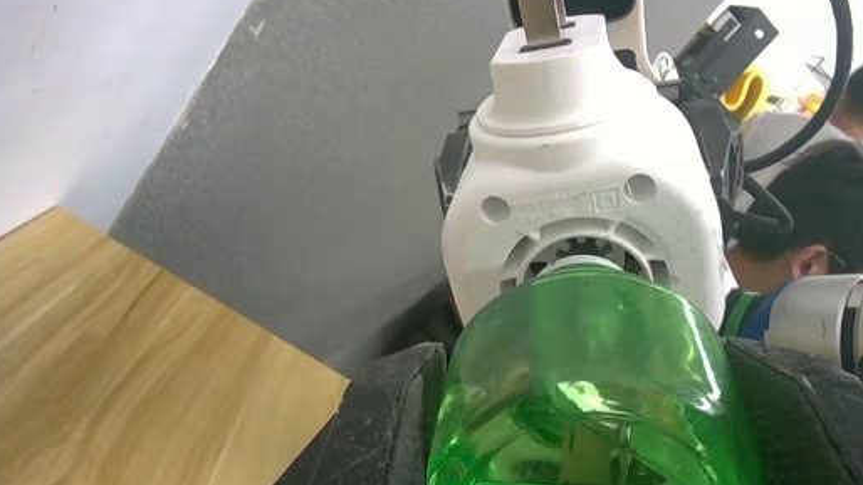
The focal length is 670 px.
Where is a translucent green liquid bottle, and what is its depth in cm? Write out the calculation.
Position in the image: (593, 472)
Edges: (441, 409), (759, 472)
Size in the image = √((759 − 441)² + (472 − 409)²) = 324 px
True size ≈ 4.1 cm
Depth = focal length × true size ÷ size in the image = 670 × 4.1 ÷ 324 = 8.5 cm
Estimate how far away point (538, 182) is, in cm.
11.9
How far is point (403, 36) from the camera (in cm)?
68.1
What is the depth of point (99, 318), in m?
0.454
